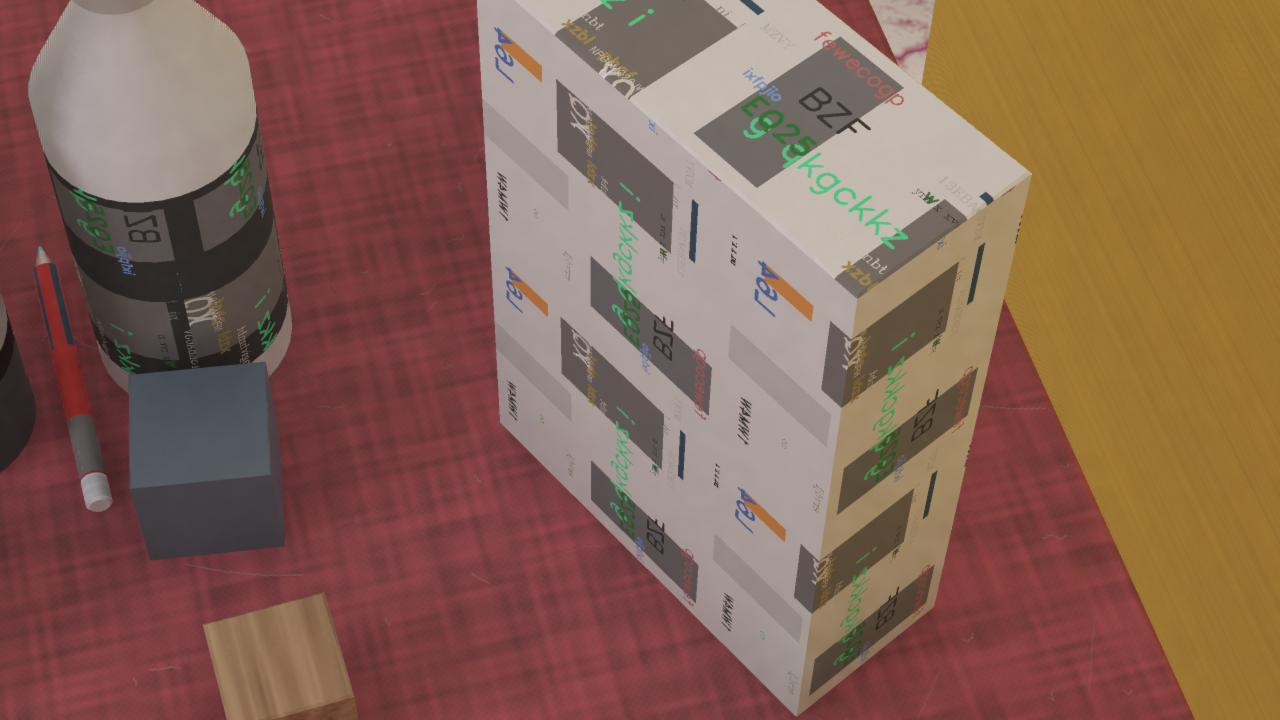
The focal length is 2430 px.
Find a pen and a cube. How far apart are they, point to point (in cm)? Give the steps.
Pen: at (71, 385), depth ≈ 83.0 cm
Cube: at (205, 461), depth ≈ 77.1 cm
Offset in the image plane ≈ 6.1 cm
Depth offset = 83.0 − 77.1 = 5.9 cm
Distance = √(offset in the image plane² + depth offset²) = √(6.1² + 5.9²) = 8.5 cm
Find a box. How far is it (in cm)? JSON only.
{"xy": [745, 306], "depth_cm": 64.1}
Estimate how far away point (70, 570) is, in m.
0.80
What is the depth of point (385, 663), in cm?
78.0
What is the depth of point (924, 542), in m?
0.74
